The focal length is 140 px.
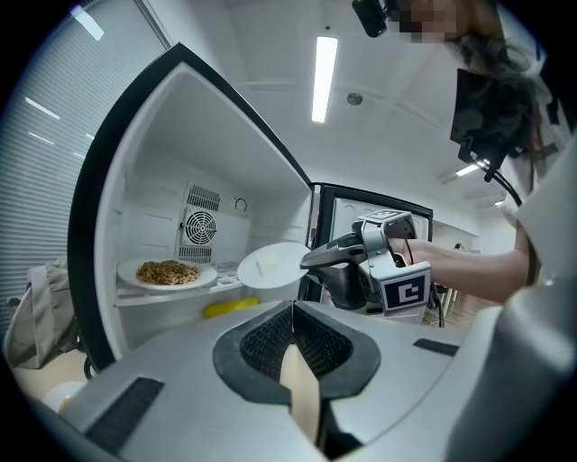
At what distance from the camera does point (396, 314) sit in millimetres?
122

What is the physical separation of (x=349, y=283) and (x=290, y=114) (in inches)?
116.81

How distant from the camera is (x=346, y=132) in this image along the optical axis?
2.255m

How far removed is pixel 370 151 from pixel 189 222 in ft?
10.323

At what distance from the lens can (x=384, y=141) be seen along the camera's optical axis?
7.125 feet

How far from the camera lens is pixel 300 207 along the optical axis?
380 mm

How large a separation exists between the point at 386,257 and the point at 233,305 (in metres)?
0.386

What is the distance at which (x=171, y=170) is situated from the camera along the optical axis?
0.724 ft

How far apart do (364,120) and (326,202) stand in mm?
2858

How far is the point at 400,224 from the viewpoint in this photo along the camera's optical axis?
6.77 inches

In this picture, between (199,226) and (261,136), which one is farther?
(199,226)

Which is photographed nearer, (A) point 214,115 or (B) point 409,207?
(A) point 214,115

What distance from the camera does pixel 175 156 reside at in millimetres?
214

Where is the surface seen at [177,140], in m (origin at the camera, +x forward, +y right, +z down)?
(0.167, -0.194, -0.157)

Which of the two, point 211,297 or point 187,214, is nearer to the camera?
point 187,214

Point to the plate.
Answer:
[270, 266]

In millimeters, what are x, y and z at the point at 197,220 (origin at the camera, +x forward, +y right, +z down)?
(288, -219, -26)

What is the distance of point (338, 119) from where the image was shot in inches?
80.56
